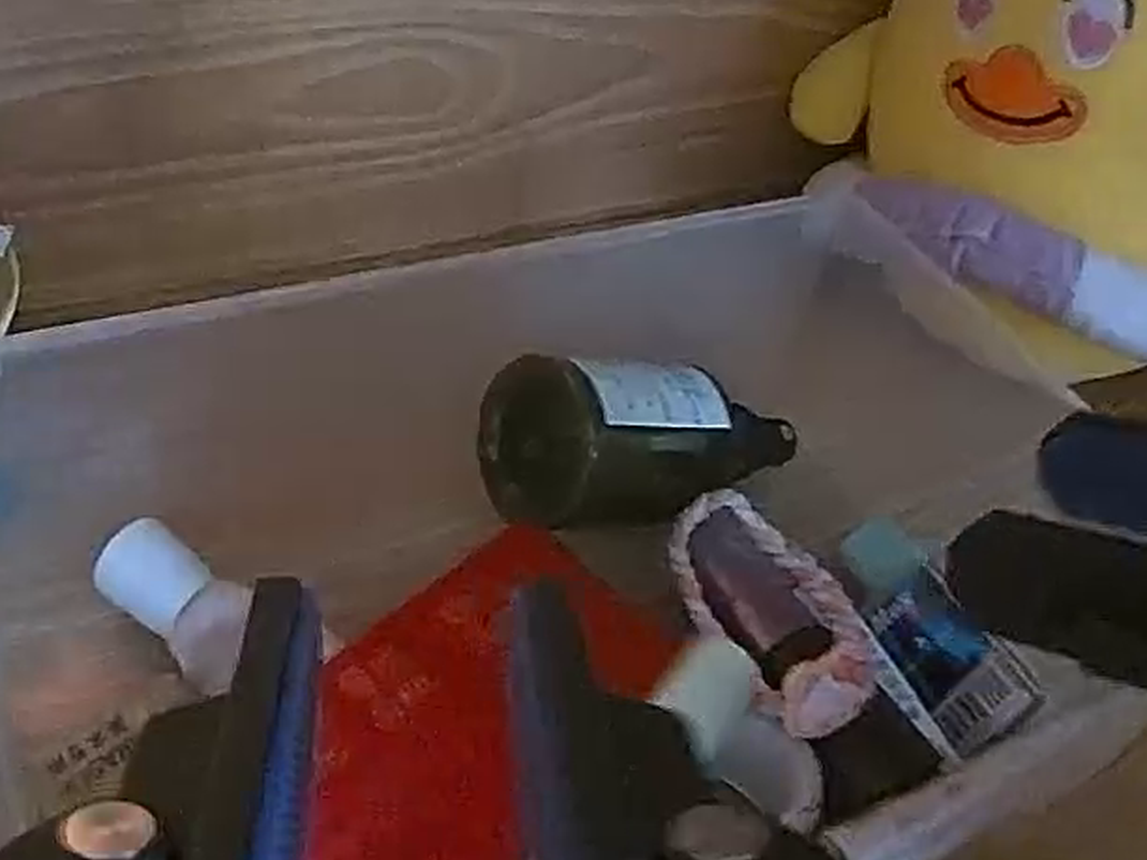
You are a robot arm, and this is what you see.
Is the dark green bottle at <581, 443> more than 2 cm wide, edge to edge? yes
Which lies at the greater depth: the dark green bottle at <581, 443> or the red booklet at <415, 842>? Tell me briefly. The more distant is the dark green bottle.
